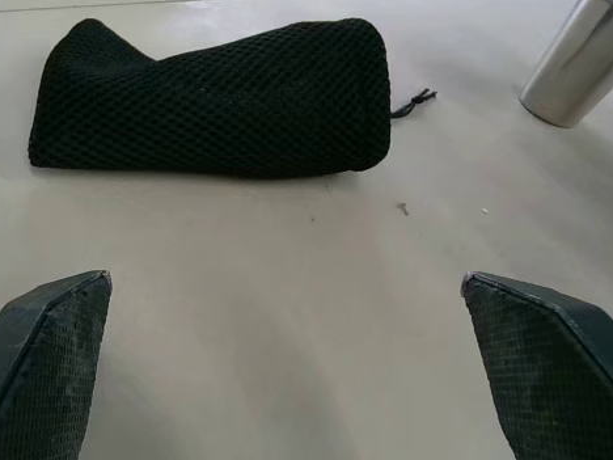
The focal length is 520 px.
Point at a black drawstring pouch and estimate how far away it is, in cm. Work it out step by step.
Pixel: (288, 102)
Edges: (38, 99), (388, 97)
Size in pixels = √((388 - 38)² + (99 - 97)²) = 350 px
Actual size ≈ 14.1 cm
Depth = focal length · actual size / size in pixels = 520 · 14.1 / 350 = 20.9 cm
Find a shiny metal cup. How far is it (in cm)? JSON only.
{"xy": [609, 32], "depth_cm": 29.2}
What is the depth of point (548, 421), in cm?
7.3
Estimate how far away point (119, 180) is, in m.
0.195
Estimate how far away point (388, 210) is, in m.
0.227
